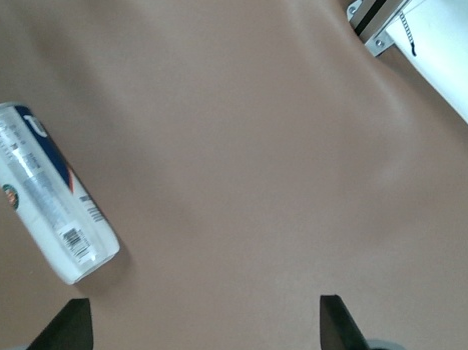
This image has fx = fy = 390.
The left-right offset of the can with respect to the end effector is 6.8 inches to the left.
Measured along the approach axis, the fingertips are short of the can by 9.9 inches.
